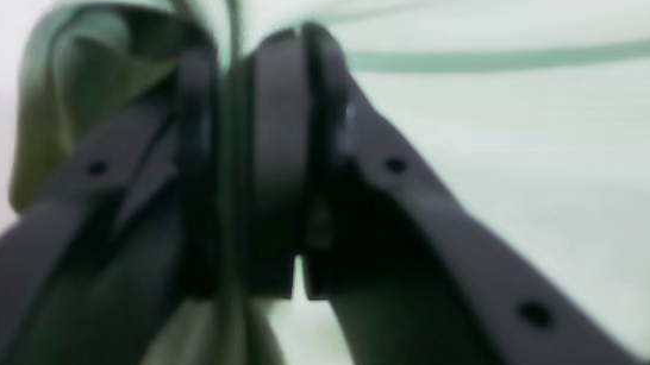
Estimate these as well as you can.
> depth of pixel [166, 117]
10 cm.
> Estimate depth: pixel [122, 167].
9 cm.
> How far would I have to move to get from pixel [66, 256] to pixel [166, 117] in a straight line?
3 cm.
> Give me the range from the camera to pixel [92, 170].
9 cm.
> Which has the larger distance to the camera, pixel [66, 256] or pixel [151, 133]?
Pixel [151, 133].
